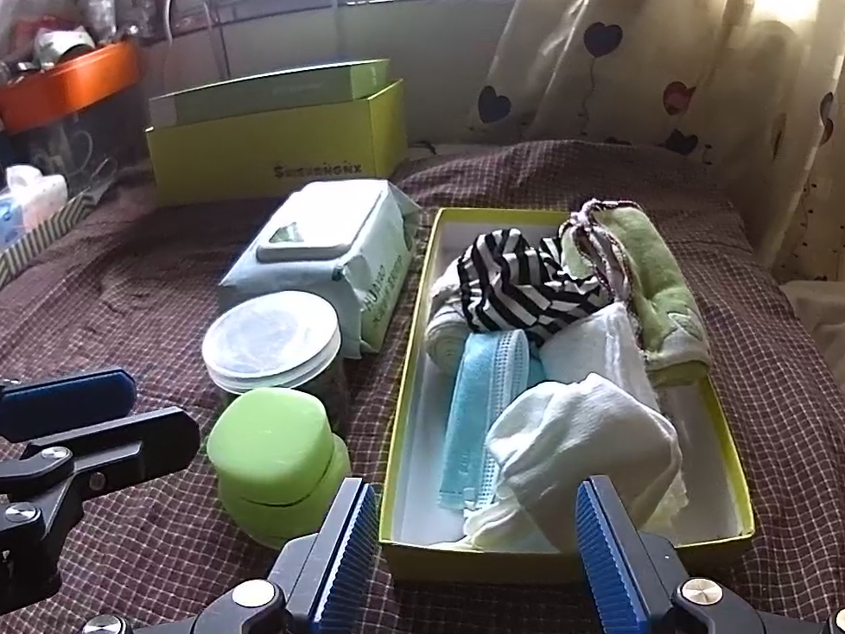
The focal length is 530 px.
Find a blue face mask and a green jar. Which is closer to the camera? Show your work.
Blue face mask: pixel (486, 403), depth: about 23.5 cm
Green jar: pixel (273, 458), depth: about 19.2 cm
Compare the depths: 19.2 < 23.5
Closer: green jar
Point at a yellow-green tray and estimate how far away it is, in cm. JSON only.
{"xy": [727, 449], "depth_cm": 22.6}
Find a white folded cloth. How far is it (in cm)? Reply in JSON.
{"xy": [598, 341], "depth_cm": 24.0}
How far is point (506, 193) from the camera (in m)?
0.475
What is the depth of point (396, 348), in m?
0.329
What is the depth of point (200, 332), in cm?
35.1
